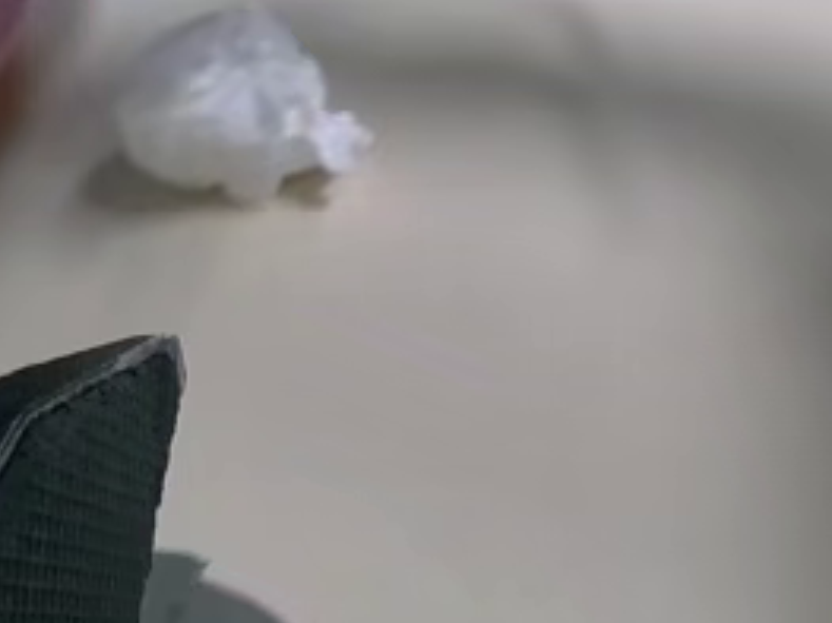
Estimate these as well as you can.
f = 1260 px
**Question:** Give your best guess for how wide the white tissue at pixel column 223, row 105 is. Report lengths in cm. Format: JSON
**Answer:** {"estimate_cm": 5.4}

